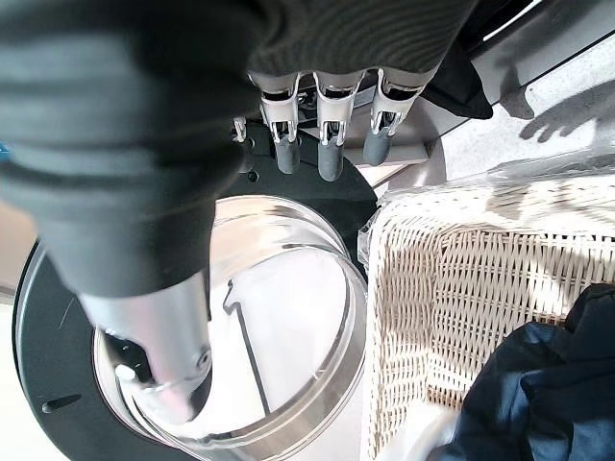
Between point (x=475, y=108) and point (x=520, y=108), the one more in the foreground is point (x=475, y=108).
Point (x=255, y=46) appears at a camera distance of 6.1 centimetres.
The depth of point (x=513, y=124) exceeds that of point (x=131, y=374) by 40.0 centimetres.
In camera coordinates, point (x=352, y=378) has a depth of 40.6 centimetres.
Seen from the camera, point (x=323, y=381) lies at a depth of 42.2 centimetres.
Going straight from point (x=352, y=378) to point (x=513, y=124) covers 45.2 centimetres.
The 3D distance between point (x=323, y=381) and point (x=131, y=374) comes to 39.4 centimetres.
